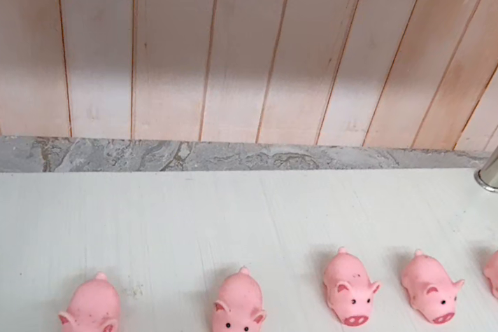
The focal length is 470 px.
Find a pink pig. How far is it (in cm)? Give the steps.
Position in the image: (91, 314)
Endpoints: (60, 320), (119, 320)
Span in pixels = 119 - 60 = 59 px
Physical span ≈ 3.1 cm
Distance = focal length · physical span / span in pixels = 470 · 3.1 / 59 = 24.7 cm
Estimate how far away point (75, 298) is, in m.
0.269
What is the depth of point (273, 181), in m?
0.399
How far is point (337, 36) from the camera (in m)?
0.491
